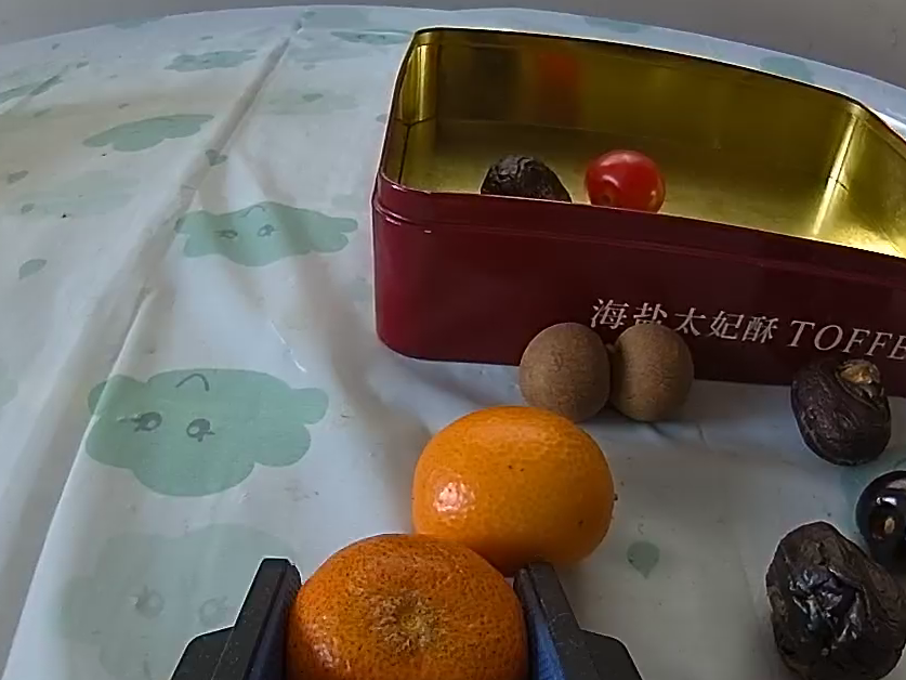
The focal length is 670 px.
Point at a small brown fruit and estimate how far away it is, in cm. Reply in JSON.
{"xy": [565, 367], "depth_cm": 16.0}
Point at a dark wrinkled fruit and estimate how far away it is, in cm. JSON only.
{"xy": [842, 616], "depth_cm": 10.2}
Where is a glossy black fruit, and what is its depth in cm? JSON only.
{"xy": [902, 519], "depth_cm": 12.7}
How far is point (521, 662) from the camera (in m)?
0.097
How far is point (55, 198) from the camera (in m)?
0.261
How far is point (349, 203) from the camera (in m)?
0.250
